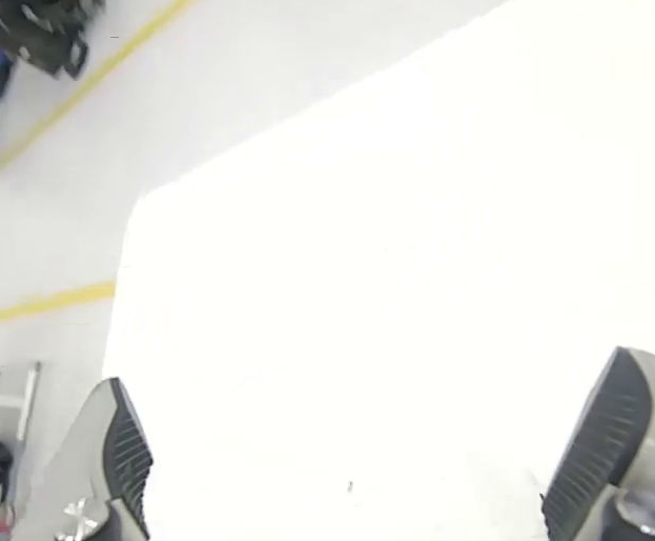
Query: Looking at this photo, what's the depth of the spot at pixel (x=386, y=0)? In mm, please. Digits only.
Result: 1613
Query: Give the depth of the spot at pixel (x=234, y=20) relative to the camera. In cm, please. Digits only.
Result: 226
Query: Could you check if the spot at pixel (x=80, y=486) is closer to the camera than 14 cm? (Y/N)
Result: Y
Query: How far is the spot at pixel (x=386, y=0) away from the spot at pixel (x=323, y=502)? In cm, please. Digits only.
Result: 162
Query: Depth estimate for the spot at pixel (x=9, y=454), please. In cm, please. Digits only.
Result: 260
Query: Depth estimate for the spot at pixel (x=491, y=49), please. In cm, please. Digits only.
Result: 40
